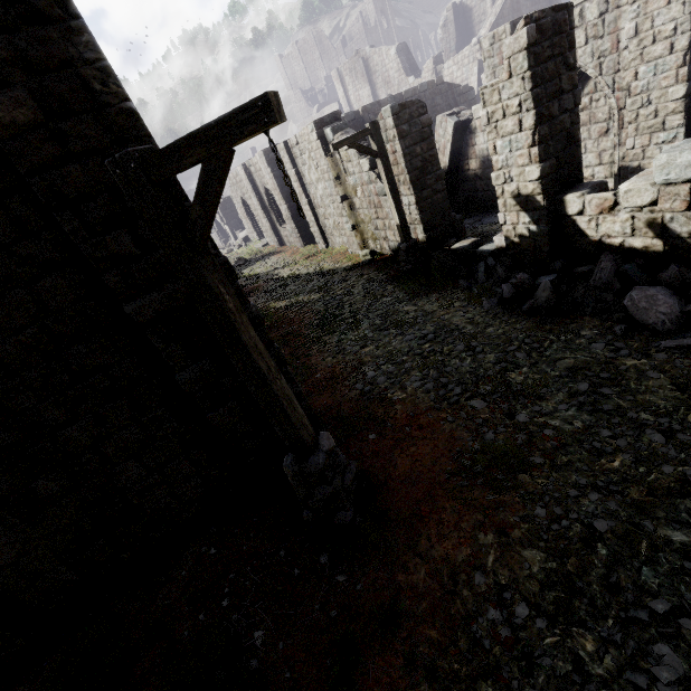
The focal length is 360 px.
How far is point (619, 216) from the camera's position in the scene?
23.0 ft

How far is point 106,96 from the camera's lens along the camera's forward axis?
3681 mm

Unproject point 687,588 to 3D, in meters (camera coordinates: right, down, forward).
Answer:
(3.01, 2.14, 3.18)

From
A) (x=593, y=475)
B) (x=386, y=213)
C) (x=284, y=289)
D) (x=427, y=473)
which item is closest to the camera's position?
(x=593, y=475)

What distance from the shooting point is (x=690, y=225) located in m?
6.15

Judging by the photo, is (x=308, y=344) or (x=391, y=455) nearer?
(x=391, y=455)

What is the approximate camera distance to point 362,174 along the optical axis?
1416 centimetres

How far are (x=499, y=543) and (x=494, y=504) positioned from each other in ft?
1.46

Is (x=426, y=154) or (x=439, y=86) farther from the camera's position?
(x=439, y=86)

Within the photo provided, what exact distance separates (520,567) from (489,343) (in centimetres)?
450

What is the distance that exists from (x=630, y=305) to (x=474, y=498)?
4725 mm

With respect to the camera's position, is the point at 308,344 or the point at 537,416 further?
the point at 308,344

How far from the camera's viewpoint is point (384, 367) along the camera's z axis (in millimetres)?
8007

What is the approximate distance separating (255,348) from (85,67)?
326 cm

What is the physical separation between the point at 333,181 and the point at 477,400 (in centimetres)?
1304

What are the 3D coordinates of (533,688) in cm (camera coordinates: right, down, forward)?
(155, 283, 297)

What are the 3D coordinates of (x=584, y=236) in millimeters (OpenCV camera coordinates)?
(5184, -2378, 7823)

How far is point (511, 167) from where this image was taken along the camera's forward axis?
8072mm

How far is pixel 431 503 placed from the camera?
15.5ft

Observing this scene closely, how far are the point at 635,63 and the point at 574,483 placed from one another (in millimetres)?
11202

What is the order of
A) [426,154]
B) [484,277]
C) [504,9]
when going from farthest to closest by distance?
[504,9], [426,154], [484,277]

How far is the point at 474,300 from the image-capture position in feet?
30.3

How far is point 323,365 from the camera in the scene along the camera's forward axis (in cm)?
906
